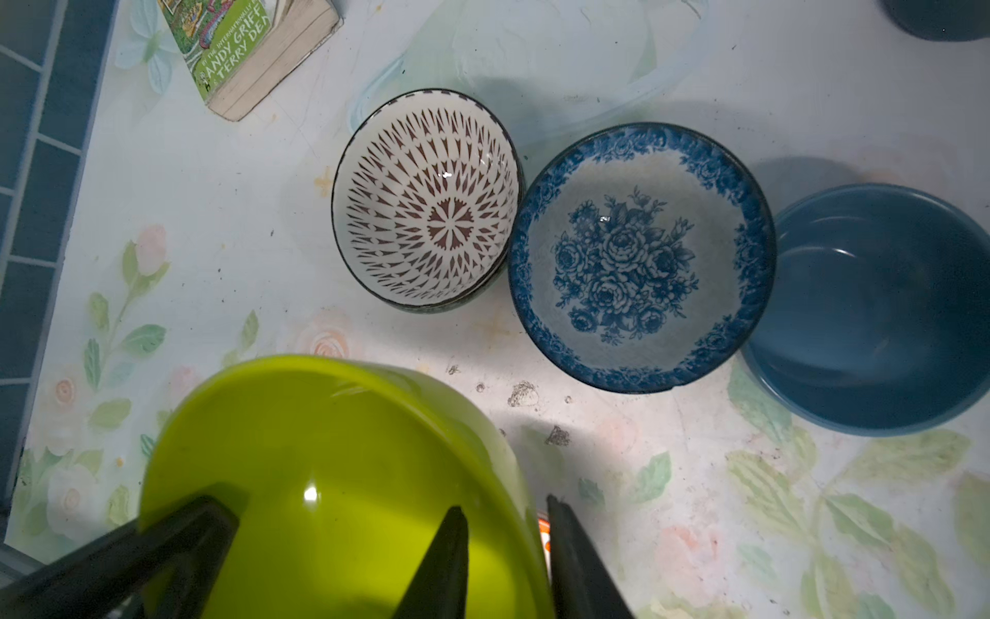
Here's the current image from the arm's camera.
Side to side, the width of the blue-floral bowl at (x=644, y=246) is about 5 inches.
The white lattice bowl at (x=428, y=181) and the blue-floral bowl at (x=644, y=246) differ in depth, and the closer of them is the blue-floral bowl.
